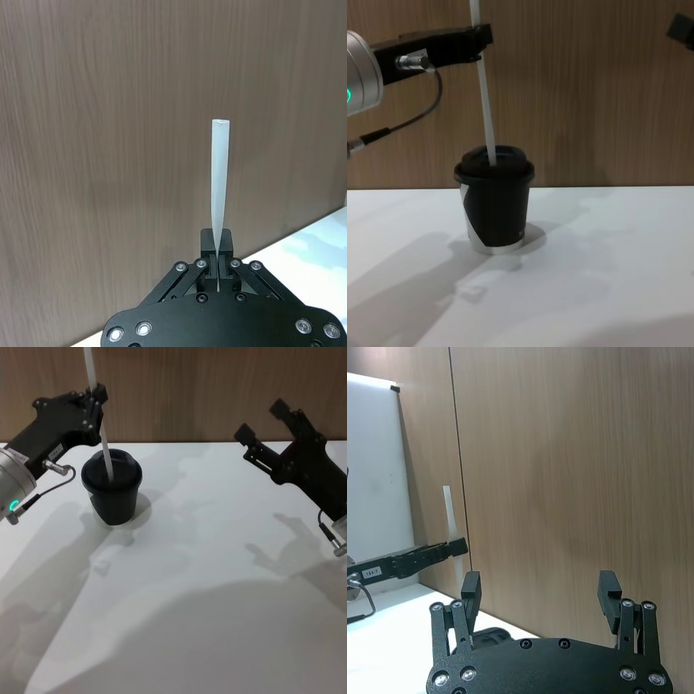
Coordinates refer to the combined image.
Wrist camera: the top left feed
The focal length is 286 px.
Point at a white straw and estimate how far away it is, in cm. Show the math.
Pixel: (220, 181)
Edge pixels: (216, 251), (221, 119)
Apparent size = √((221 − 216)² + (251 − 119)²) = 132 px
True size ≈ 7.3 cm
Distance from the camera = focal length × true size / apparent size = 286 × 7.3 / 132 = 15.8 cm
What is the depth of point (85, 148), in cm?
30.5
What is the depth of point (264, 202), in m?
0.546
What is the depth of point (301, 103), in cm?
52.8
